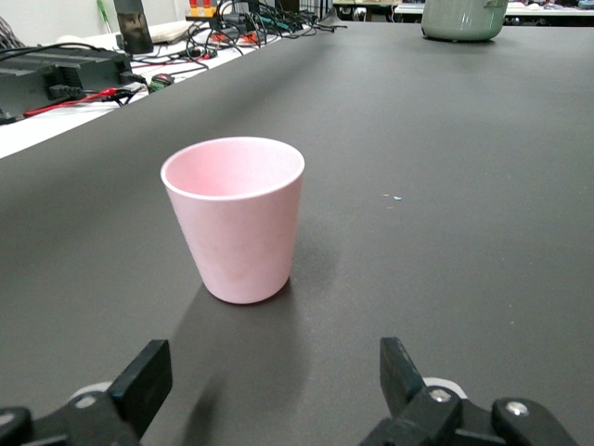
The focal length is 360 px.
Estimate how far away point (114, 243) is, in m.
0.271
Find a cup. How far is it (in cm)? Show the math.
Position in the image: (234, 188)
Edges: (221, 139), (280, 289)
Size in the image = sqrt((280 - 221)^2 + (289 - 139)^2) = 161 px
True size ≈ 10.0 cm
Distance from the camera = focal length * true size / size in the image = 360 * 10.0 / 161 = 22.4 cm
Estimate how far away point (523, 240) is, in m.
0.272
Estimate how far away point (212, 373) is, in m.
0.182
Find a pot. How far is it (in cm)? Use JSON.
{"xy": [465, 20], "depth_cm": 105.0}
